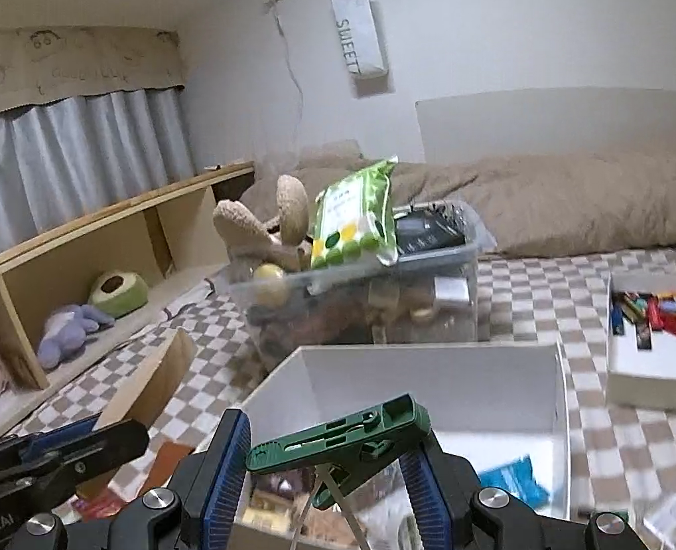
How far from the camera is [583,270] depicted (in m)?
0.78

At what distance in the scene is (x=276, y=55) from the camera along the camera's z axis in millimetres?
1290

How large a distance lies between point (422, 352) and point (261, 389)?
181 millimetres

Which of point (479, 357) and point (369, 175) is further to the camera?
point (369, 175)

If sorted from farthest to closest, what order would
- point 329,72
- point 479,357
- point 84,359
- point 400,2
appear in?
point 329,72, point 400,2, point 84,359, point 479,357

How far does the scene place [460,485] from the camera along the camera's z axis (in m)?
0.08

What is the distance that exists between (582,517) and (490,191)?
2.838ft

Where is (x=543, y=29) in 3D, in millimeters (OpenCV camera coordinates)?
(614, -750, 956)

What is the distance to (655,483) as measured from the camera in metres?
0.28

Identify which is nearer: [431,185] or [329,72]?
[431,185]

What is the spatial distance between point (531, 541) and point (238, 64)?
62.48 inches

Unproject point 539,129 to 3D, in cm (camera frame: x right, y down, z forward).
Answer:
(60.2, -44.8, 107.5)

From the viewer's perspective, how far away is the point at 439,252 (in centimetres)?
48.7

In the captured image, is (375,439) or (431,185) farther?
(431,185)

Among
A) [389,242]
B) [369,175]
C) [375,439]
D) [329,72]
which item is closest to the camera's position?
[375,439]

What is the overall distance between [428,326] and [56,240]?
0.74 meters

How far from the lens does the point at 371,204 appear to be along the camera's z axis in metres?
0.52

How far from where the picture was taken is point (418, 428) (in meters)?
0.10

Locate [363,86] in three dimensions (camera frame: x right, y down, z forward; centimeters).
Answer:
(8.7, -61.8, 123.7)

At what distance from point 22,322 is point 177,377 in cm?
93.3

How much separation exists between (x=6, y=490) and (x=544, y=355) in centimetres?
43.4

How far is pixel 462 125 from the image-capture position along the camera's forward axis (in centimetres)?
116.8

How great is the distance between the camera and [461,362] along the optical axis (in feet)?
1.38
